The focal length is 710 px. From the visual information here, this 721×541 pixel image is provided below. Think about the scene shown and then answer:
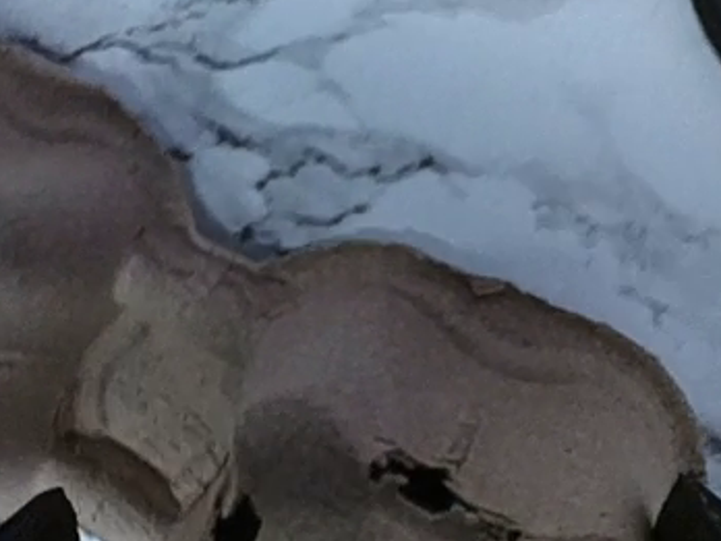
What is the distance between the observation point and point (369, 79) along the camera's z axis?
0.447ft

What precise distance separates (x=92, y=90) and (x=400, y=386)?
9.5 cm

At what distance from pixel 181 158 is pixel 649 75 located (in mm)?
96

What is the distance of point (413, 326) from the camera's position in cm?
11.2

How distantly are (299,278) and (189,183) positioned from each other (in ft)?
0.112

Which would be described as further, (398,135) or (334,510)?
(398,135)

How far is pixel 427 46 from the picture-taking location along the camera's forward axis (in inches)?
5.29

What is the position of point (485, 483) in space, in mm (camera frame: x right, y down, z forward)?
(16, 27, 87)

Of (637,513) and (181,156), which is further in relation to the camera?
(181,156)

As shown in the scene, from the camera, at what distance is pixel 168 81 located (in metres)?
0.143

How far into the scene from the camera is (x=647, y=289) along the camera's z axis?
0.128m

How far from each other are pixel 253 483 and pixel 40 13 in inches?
4.79

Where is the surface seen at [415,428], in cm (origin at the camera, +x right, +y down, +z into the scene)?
(0.7, 2.0, 9.1)

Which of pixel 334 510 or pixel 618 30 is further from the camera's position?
pixel 618 30

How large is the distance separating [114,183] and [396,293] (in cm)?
5.6

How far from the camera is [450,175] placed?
134mm

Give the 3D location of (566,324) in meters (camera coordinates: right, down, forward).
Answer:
(0.036, 0.010, 0.124)

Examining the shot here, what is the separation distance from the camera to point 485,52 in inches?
5.22

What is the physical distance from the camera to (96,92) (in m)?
0.143

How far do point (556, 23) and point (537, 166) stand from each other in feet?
0.094

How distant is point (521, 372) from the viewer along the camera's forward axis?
10.8 cm

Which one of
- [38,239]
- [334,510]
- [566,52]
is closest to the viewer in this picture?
[334,510]

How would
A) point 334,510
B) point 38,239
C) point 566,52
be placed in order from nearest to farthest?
point 334,510
point 38,239
point 566,52
